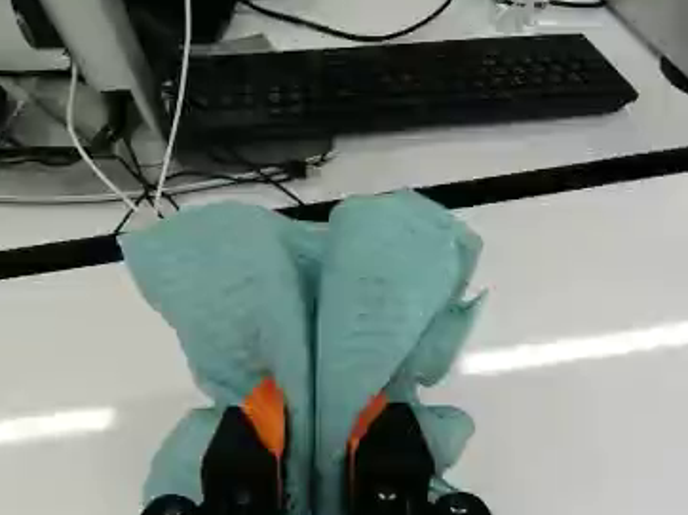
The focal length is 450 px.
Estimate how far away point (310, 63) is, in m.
0.446
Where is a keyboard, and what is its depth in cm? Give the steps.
Position in the image: (246, 97)
Edge pixels: (186, 102), (623, 76)
Span in pixels = √((623 - 186)² + (102 - 76)²) = 438 px
Real span ≈ 41.5 cm
Distance = focal length · real span / span in pixels = 450 · 41.5 / 438 = 42.6 cm
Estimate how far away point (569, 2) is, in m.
0.521
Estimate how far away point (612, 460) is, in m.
0.293
